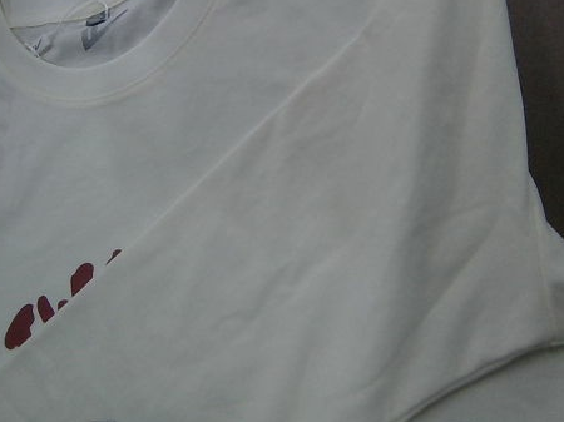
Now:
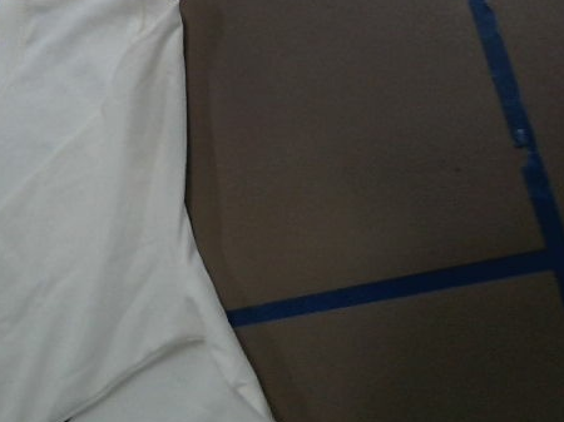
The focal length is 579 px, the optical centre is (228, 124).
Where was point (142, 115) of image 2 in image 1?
[435, 36]
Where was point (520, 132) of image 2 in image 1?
out of view
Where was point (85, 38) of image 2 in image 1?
out of view
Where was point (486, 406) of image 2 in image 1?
out of view
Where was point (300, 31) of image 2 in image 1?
out of view
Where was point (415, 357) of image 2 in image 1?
out of view
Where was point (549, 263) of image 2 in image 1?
out of view
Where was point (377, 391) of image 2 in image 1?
out of view
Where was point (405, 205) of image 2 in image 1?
out of view
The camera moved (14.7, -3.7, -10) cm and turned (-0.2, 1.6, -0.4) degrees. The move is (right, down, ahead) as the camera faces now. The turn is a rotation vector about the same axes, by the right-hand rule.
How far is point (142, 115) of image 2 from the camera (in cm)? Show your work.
Same point in image 1: (435, 36)
Lens distortion: small
Corrected for the turn = (435, 36) rotated by (0.2, -1.6, 0.4) degrees = (418, 36)
Shift in x = 418 - 142 = 276 px
Pixels from centre = 418 - 228 = 190 px
Depth = (focal length × move right - pixels from centre × move ahead) / shift = (579 × 14.7 - 190 × (-10)) / 276 = (8511.3 - (-1900)) / 276 = 10411.3 / 276 = 37.7 cm
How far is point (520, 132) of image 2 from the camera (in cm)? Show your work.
Same point in image 1: out of view, so can't triangulate
Estimated depth ≈ 28.8 cm
